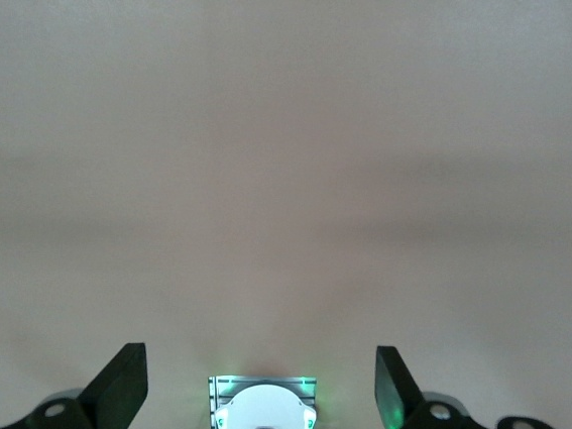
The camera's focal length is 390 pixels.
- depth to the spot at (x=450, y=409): 10.3 cm.
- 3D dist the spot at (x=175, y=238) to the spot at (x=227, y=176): 13.2 cm.
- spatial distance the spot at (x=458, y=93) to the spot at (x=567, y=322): 45.6 cm.
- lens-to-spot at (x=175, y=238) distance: 60.6 cm.
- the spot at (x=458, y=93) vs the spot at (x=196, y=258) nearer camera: The spot at (x=458, y=93).
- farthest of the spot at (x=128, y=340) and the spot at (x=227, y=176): The spot at (x=128, y=340).
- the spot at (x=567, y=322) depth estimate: 66.7 cm.
